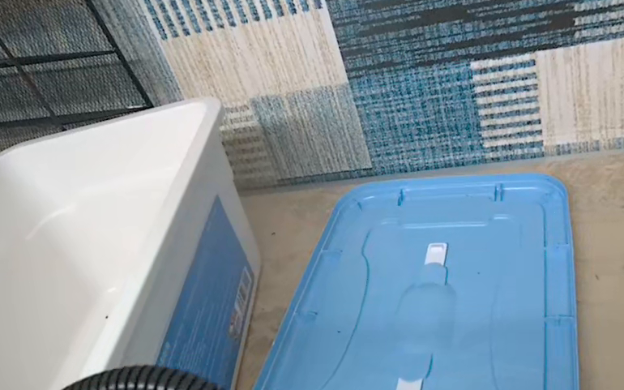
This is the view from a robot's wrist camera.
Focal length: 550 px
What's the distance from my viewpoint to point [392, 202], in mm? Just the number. 593
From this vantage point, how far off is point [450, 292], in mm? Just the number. 472
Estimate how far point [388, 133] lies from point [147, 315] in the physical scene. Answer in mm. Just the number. 371
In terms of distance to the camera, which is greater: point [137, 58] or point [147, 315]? point [137, 58]
